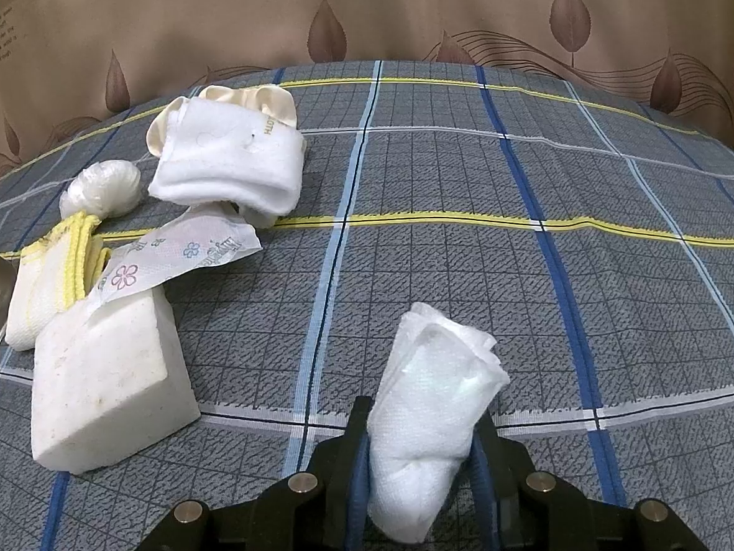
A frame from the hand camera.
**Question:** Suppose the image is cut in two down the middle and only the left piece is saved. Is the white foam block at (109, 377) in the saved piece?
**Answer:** Yes

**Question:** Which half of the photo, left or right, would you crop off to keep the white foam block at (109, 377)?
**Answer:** Right

